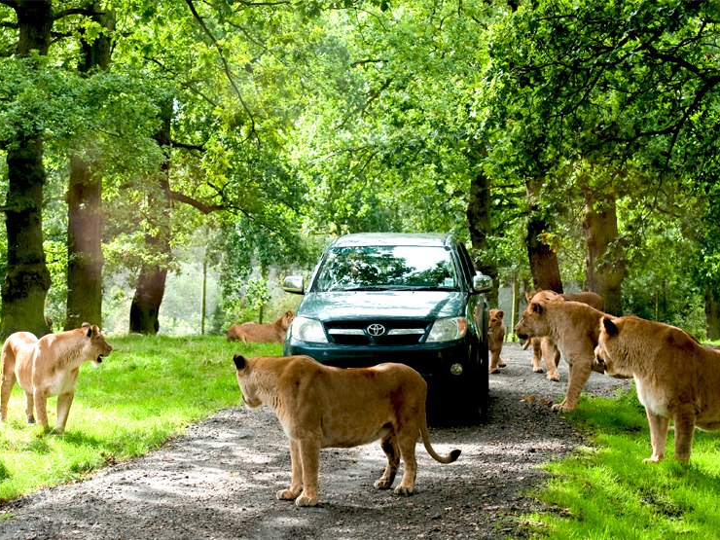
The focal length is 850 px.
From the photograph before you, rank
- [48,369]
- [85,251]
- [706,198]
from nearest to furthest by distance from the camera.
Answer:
[48,369] < [706,198] < [85,251]

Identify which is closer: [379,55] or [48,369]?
[48,369]

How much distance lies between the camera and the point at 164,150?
20.2 metres

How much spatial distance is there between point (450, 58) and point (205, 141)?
24.5ft

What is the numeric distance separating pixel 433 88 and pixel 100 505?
17.8 meters

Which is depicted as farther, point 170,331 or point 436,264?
point 170,331

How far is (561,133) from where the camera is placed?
10.3m

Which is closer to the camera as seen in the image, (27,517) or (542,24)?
(27,517)

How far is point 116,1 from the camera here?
1531 centimetres

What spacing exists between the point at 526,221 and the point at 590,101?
27.7 ft

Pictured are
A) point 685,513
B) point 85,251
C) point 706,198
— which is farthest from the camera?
point 85,251

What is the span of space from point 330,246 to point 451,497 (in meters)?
5.20

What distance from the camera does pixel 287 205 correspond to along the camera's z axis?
24.6m

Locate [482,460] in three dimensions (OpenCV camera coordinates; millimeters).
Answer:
(1069, 1670, 7404)

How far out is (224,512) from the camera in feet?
19.2

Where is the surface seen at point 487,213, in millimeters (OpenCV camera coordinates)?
(3664, -1617, 24214)

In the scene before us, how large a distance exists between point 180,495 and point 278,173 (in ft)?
59.6

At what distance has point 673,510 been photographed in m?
5.77

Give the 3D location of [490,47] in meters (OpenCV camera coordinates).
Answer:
(1.79, -3.04, 11.54)

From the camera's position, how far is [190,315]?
106 feet

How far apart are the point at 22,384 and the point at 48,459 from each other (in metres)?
1.59

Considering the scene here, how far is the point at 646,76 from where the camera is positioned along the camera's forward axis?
1023 cm

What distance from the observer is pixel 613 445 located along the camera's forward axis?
796 cm
